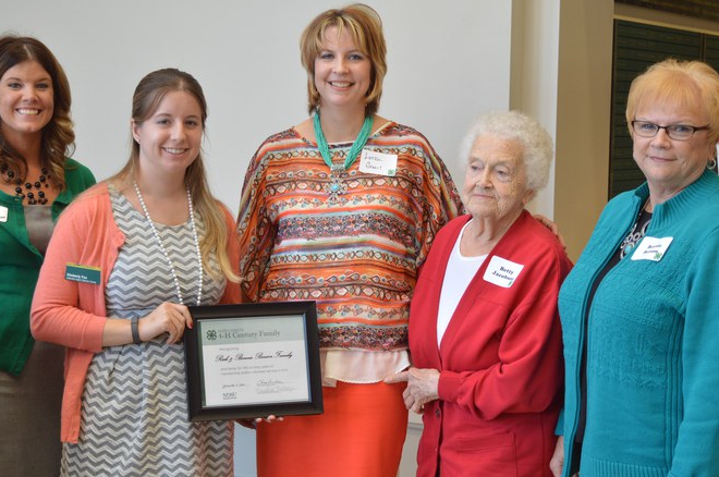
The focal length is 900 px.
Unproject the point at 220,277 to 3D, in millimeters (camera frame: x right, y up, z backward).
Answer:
(-384, -107, -2481)

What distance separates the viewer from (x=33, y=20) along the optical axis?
4.60m

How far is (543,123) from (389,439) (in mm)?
1368

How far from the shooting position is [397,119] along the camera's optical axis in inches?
138

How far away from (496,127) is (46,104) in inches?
52.7

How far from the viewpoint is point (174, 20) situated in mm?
4207

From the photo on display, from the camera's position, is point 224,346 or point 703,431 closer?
point 703,431

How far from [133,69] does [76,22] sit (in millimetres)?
422

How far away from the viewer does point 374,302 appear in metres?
2.57

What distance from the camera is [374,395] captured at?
102 inches

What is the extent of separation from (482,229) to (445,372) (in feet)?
1.30

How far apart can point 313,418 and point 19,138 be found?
3.99 feet

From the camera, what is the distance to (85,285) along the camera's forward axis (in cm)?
236

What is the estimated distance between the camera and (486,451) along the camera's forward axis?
2296mm

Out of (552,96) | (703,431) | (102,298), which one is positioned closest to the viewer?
(703,431)

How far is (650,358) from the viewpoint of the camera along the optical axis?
1.92 m

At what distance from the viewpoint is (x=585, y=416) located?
7.01ft

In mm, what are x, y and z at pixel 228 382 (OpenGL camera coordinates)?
(-355, -390, -2423)

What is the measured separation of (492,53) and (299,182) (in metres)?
1.06

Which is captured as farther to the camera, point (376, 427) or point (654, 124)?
point (376, 427)

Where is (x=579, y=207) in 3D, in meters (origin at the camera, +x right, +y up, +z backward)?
(0.85, 0.12, -3.50)

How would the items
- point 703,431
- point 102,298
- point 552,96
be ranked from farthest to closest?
point 552,96 > point 102,298 > point 703,431
